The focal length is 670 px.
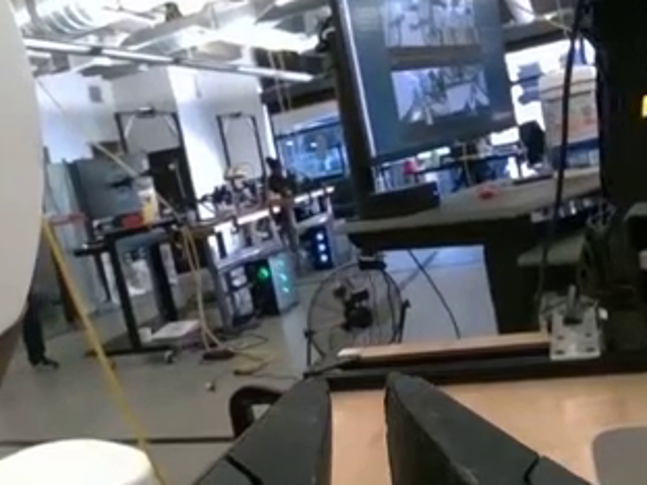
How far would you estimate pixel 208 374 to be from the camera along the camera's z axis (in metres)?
3.721

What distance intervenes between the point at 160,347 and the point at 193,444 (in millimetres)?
1609

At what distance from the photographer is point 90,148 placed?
490.2 cm

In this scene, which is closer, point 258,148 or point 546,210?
point 546,210

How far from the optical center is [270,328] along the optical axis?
432.9 cm

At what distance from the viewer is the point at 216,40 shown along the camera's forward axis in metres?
5.167

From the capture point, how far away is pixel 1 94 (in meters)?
0.116

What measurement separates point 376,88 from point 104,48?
4273mm

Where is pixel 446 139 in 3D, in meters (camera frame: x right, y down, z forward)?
(0.264, -0.220, 1.477)

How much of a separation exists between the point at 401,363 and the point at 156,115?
14.962 feet

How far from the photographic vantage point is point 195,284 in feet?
14.850

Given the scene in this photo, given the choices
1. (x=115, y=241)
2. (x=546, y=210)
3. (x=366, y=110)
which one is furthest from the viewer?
(x=115, y=241)

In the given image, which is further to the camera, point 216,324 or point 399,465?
point 216,324

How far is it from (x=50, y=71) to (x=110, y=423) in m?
3.053

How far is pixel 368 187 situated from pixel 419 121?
18.2 centimetres

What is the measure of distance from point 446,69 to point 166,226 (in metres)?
3.176

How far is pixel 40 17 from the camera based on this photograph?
468.8cm

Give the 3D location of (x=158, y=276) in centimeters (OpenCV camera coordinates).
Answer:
(-114.4, 23.8, 459.9)

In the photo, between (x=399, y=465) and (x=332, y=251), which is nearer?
(x=399, y=465)

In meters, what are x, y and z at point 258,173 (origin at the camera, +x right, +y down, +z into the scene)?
(-0.497, -0.518, 5.076)

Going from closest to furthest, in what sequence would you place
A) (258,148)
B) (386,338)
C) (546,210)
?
(546,210) < (386,338) < (258,148)

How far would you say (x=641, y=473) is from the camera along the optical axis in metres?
0.389

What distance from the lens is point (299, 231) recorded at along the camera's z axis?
4968 millimetres
